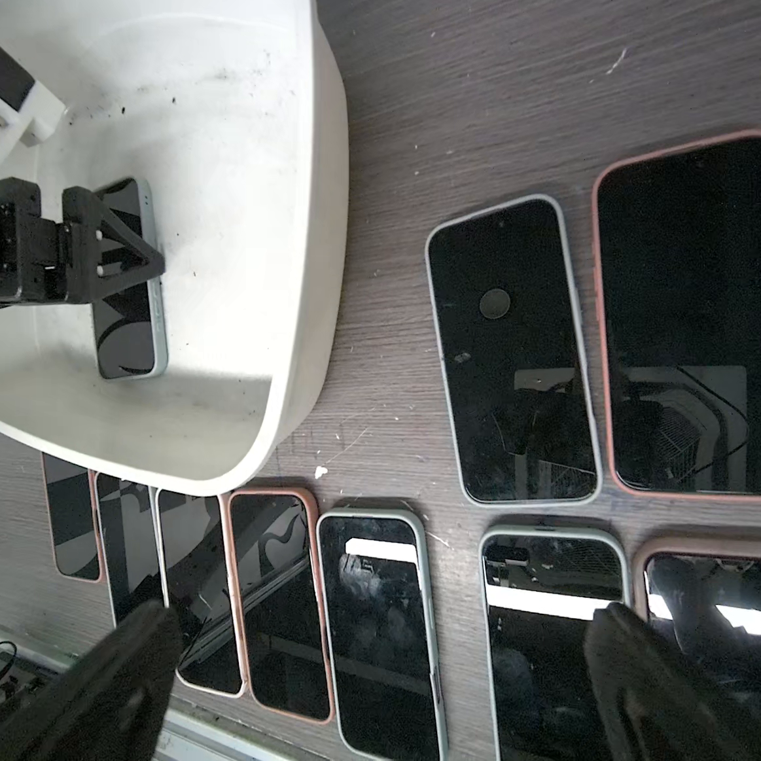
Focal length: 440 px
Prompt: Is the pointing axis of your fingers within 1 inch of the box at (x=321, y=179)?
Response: No

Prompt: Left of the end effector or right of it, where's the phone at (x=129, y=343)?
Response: Left

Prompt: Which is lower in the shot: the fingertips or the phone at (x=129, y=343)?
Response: The fingertips

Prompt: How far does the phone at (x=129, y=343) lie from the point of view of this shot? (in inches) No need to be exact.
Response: 14 inches

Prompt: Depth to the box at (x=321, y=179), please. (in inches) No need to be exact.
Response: 8 inches

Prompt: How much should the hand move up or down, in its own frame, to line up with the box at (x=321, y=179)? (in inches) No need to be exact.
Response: Up by 3 inches

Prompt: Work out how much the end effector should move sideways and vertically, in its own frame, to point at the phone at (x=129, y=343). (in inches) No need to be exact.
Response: Left by 9 inches, then down by 2 inches

